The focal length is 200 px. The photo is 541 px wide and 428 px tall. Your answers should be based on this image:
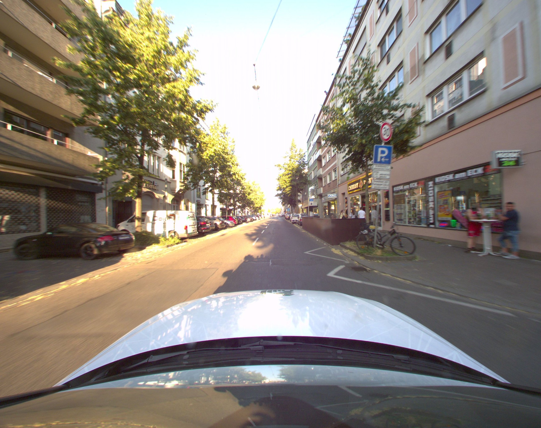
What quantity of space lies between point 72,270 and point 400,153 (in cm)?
1143

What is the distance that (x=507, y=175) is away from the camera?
612cm

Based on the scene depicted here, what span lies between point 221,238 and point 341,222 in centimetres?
771

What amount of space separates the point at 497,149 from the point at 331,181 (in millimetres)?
19225

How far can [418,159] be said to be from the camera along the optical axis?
9867 mm

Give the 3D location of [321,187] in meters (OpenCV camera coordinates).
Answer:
(7.58, -4.09, 32.66)

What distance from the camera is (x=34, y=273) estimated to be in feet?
18.4

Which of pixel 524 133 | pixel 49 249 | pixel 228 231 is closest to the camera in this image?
pixel 524 133

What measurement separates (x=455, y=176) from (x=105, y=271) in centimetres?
1247

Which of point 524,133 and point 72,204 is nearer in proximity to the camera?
point 524,133

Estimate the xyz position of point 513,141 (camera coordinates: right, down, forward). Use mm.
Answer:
(7002, -2043, 5912)

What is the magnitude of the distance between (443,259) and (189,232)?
12282 mm

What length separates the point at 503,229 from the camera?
5785 mm

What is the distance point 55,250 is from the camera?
7431 mm

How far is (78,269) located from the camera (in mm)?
6159

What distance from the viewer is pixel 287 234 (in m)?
14.4

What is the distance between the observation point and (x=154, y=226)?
12.3 metres

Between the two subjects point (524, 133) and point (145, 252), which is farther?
point (145, 252)

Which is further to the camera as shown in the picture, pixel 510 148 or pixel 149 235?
pixel 149 235

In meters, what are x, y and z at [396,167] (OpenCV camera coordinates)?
(7.04, -2.60, 11.68)

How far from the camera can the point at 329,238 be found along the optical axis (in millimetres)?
10129

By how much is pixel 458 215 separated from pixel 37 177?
62.7ft

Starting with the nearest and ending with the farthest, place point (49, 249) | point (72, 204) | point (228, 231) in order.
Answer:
point (49, 249) → point (72, 204) → point (228, 231)
